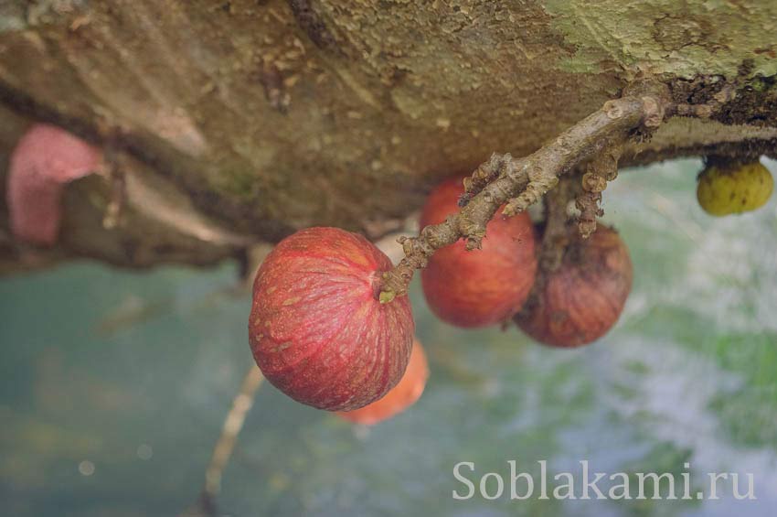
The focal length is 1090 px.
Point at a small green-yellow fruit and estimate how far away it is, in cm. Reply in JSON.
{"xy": [734, 188], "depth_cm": 27.9}
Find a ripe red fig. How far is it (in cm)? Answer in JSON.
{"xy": [329, 321], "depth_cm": 25.3}
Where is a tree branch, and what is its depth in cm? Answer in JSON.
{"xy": [527, 178], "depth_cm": 24.2}
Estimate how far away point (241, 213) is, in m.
0.374
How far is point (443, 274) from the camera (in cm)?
29.0
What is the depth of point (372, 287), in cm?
26.0
